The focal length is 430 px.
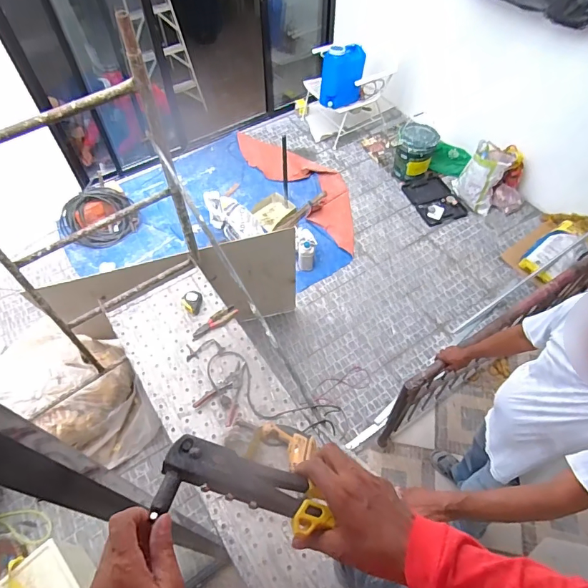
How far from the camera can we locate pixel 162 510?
400 millimetres

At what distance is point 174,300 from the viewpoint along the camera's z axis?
5.917 ft

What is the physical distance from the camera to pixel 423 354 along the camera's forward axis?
2647 millimetres

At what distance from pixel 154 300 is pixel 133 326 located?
139 millimetres

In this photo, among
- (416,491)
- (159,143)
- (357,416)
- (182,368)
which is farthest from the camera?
(357,416)

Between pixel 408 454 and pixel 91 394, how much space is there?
1.703 m

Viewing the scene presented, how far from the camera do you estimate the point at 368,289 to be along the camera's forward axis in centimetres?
294.3

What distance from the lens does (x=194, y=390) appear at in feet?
5.125

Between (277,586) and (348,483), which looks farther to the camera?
(277,586)

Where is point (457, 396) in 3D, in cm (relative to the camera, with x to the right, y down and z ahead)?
(93.1, 58.4, 242.8)

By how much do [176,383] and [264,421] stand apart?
373 mm

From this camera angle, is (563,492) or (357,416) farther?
(357,416)

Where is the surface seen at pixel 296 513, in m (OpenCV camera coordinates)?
(0.003, 0.223, 0.433)

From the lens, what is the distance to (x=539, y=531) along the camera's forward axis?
2014 mm

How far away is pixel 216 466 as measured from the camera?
1.436 ft

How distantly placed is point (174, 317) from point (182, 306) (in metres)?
0.054

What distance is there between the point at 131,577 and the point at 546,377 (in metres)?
1.158

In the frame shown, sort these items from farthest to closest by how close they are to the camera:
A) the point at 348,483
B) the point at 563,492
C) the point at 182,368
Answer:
the point at 182,368 → the point at 563,492 → the point at 348,483

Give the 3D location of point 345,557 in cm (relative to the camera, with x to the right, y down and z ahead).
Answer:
(4.9, 25.2, 40.7)

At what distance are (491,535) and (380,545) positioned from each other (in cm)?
206.9

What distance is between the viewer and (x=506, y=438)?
1298mm

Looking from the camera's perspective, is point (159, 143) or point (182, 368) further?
point (182, 368)

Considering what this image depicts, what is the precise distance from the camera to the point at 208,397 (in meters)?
1.541
